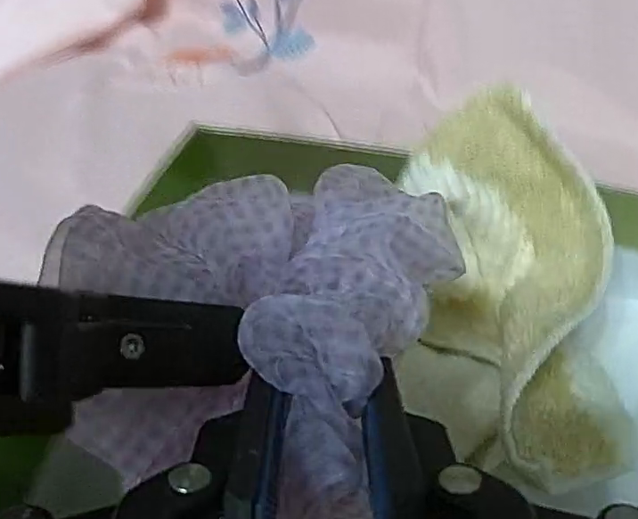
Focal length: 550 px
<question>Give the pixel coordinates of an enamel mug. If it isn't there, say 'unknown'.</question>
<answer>unknown</answer>
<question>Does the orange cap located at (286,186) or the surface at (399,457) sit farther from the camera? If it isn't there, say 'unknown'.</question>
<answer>unknown</answer>
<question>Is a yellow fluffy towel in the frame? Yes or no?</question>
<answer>yes</answer>
